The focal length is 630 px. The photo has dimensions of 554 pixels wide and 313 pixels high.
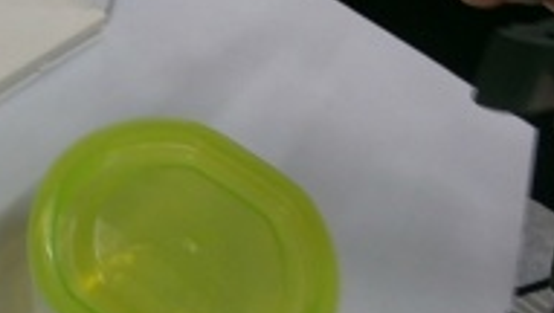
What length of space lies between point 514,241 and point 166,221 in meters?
0.253

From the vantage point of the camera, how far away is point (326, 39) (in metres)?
0.460

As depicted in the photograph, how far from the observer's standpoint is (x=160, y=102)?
13.27 inches

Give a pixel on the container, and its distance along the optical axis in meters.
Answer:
(184, 262), 0.203 meters

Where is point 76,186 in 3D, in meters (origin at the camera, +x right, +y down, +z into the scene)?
(-0.065, 0.010, 0.198)

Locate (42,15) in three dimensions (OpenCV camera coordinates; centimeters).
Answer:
(-12.5, -7.5, 32.0)

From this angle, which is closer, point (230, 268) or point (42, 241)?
point (42, 241)

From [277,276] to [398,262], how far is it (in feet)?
0.446

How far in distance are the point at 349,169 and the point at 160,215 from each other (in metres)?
0.178

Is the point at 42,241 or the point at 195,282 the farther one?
the point at 195,282

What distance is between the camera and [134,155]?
0.220 m

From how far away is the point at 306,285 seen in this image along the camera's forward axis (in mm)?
215

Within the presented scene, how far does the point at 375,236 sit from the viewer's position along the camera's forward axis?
1.115ft

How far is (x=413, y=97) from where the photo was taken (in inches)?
17.97

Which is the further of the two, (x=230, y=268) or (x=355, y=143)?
(x=355, y=143)

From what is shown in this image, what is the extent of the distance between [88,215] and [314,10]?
32.7cm

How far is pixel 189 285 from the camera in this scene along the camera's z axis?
19.8cm

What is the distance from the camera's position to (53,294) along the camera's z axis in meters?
0.169
